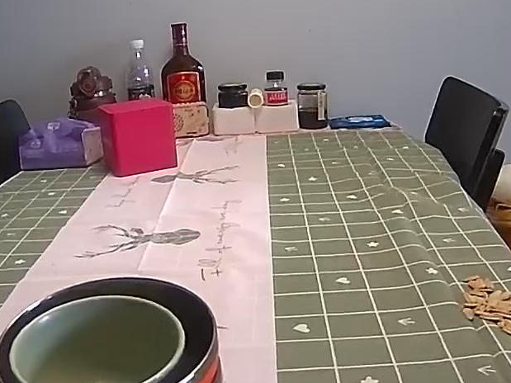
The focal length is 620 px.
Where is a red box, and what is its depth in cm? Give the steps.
Pixel: (139, 144)
Edges: (102, 142), (173, 130)
Size in pixels = √((173 − 102)² + (142 − 130)²) = 72 px
True size ≈ 13.5 cm
Depth = focal length × true size ÷ size in pixels = 620 × 13.5 ÷ 72 = 116.2 cm
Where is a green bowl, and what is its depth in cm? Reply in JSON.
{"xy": [97, 352], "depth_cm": 37.8}
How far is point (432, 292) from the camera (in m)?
0.62
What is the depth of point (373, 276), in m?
0.67
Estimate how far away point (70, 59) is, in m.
1.43
